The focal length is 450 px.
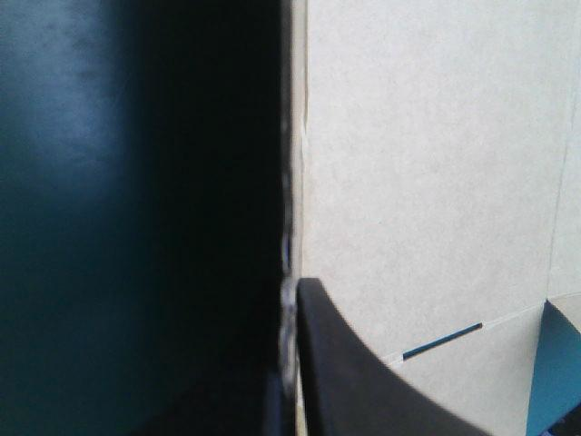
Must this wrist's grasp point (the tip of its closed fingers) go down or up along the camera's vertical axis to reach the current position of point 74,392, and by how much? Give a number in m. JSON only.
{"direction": "down", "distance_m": 0.033}

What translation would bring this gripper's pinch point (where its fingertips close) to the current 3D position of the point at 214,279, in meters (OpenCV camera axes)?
(-0.028, 0.000, 0.046)

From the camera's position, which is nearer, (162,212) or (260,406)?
(260,406)

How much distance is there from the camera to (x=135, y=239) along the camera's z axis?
148 mm

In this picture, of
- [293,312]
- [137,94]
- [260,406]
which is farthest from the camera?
[137,94]

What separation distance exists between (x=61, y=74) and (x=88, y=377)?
3.82 inches

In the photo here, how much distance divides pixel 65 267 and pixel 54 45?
0.214 feet

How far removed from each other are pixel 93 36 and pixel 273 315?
3.74 inches

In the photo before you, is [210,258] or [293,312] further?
[210,258]

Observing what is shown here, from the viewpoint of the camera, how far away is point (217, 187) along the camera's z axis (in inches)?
6.27

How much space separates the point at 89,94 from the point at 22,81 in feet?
0.056

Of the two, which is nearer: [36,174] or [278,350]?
[278,350]

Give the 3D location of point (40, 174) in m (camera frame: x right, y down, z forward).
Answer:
(-0.071, -0.006, 0.131)

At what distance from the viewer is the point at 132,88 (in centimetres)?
13.8

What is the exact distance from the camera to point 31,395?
0.467 feet

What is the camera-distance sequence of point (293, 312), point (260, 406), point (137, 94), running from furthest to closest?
point (137, 94) > point (293, 312) > point (260, 406)

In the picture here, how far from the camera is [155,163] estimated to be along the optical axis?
0.147 meters

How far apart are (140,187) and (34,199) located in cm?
3.0

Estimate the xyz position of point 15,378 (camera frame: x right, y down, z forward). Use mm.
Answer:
(-83, 56, 139)

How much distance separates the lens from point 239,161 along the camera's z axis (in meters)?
0.162

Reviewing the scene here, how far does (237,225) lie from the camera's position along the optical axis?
6.56 inches

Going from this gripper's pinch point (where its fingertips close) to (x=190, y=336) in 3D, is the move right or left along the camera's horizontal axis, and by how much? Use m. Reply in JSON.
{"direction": "left", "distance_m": 0.037}

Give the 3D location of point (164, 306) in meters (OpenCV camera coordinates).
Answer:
(-0.043, 0.039, 0.159)

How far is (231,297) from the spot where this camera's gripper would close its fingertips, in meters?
0.057

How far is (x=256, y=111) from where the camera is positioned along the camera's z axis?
0.528ft

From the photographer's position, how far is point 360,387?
7.0 cm

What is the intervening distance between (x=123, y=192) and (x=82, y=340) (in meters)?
0.050
